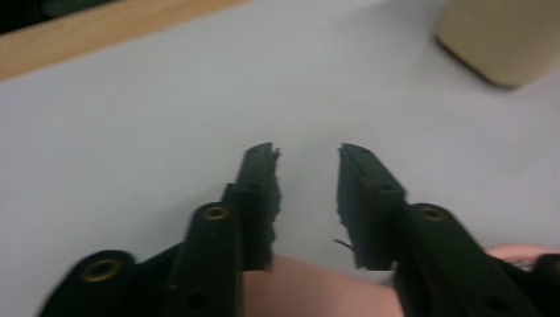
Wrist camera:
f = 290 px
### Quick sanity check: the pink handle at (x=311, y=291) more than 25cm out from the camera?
nope

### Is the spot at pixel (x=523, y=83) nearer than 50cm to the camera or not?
yep

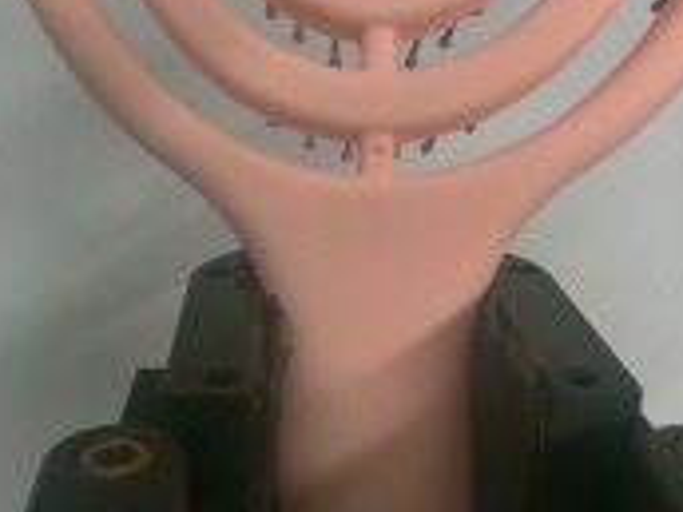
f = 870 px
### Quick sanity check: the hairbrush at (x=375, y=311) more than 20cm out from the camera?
nope

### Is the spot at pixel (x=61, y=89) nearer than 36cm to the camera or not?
yep

